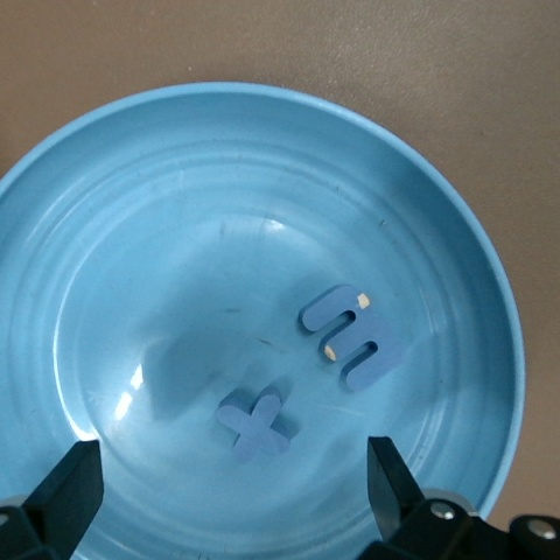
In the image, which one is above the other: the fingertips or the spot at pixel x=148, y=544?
the fingertips
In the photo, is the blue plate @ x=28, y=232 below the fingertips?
no
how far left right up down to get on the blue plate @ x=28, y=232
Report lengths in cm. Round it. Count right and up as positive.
(-7, 8)
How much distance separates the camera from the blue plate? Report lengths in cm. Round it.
16
